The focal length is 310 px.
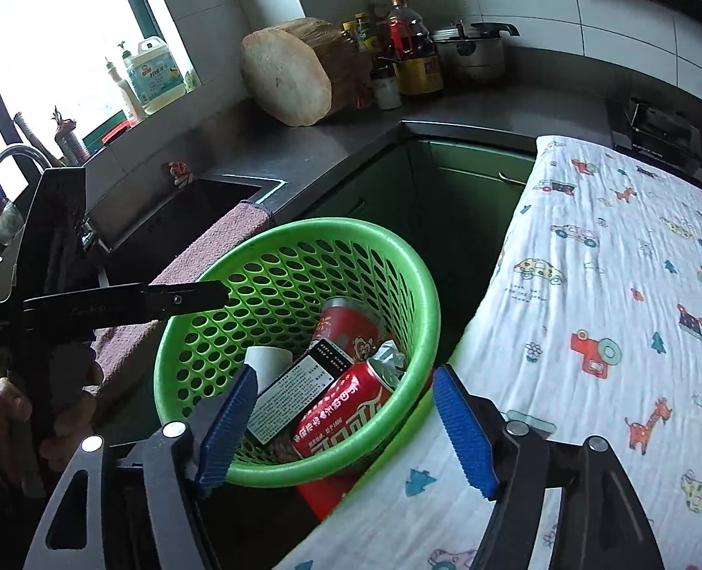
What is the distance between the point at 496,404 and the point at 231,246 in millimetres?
372

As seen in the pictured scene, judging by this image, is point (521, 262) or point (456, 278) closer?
point (521, 262)

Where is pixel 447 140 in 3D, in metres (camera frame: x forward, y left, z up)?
(0.559, -0.199, 0.298)

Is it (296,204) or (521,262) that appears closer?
(521,262)

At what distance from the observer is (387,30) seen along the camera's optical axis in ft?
1.884

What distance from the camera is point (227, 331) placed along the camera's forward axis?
35.1cm

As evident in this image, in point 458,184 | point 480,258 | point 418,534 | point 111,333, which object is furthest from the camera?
point 480,258

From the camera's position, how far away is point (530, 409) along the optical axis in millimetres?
157

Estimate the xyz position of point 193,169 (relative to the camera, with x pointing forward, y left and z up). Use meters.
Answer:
(0.746, 0.445, 0.332)

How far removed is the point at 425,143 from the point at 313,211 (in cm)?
30.0

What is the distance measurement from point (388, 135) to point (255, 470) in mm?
599

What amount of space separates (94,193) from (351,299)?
2.421ft

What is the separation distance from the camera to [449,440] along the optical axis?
0.531 feet

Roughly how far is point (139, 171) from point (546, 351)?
91.2cm

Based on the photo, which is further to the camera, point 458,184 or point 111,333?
point 458,184

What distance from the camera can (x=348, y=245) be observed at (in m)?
0.325

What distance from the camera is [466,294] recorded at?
0.841 meters

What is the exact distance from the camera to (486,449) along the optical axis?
65mm

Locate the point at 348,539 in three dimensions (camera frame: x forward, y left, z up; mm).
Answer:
(133, 0, -148)

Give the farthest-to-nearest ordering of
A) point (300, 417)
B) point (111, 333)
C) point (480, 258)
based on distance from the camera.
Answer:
point (480, 258), point (111, 333), point (300, 417)

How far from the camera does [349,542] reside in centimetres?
13.2

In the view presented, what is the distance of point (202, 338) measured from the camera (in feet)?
1.032

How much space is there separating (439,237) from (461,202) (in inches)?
5.61
